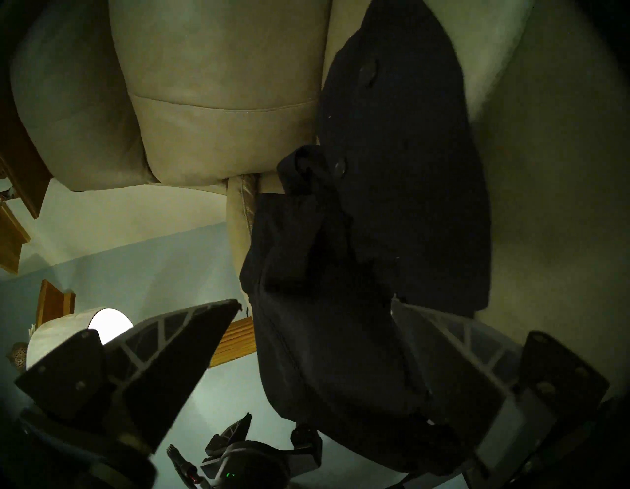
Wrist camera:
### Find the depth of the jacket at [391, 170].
~18.4 cm.

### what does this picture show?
a gripper's two dark jaws are around a piece of black clothing that's draped over a beige couch in a dim room.

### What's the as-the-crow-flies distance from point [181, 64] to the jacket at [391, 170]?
~34.6 cm.

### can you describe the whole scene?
a dark garment with a couple of buttons is lying across a beige, leather-looking couch, with black gripper jaws on either side of its lower part. the view looks tilted, and off to the left there's a lit lamp, some wooden furniture and a pale blue-ish wall. another dark robotic-looking gripper shows at the bottom, and the room is pretty dim overall.

